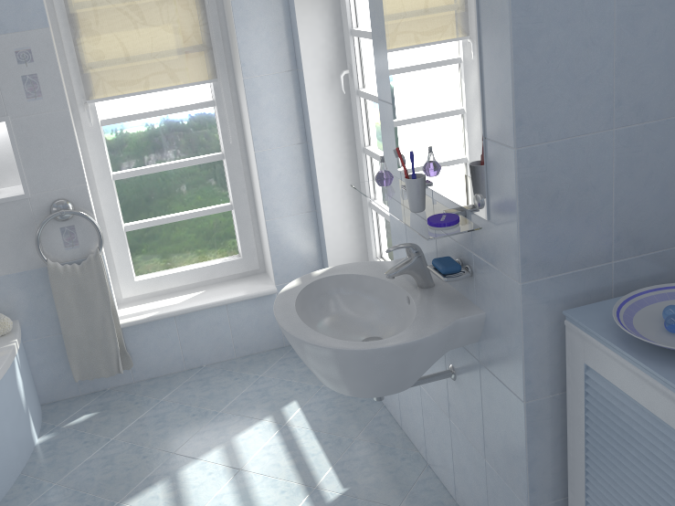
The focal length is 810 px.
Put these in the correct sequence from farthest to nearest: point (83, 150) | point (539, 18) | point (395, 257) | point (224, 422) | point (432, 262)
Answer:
point (83, 150) → point (224, 422) → point (395, 257) → point (432, 262) → point (539, 18)

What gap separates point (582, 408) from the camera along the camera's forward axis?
6.58ft

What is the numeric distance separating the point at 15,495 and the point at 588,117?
2.53m

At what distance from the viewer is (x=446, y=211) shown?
2.21m

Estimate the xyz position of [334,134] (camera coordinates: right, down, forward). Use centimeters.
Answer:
(-1, -54, 370)

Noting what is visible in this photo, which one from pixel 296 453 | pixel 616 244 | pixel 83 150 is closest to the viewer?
pixel 616 244

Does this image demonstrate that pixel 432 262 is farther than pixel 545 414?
Yes

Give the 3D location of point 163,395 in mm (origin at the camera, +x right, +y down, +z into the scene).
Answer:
(-812, 661, 3723)

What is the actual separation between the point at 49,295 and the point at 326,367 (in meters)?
1.92

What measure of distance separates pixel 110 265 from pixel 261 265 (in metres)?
0.75

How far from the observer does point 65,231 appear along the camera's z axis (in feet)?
11.7

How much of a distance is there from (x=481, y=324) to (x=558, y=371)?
244 millimetres

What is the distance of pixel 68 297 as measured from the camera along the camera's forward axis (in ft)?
11.8

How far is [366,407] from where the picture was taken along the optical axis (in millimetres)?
3422

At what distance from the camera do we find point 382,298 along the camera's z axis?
100 inches

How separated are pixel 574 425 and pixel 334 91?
6.72 feet

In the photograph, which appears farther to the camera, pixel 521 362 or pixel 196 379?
pixel 196 379

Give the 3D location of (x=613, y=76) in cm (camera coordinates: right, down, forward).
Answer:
(63, -40, 188)

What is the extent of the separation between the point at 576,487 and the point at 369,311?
0.80 m

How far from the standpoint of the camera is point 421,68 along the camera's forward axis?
89.4 inches

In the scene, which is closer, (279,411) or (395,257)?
(395,257)

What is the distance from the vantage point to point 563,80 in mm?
1845

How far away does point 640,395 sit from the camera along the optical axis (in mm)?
1754
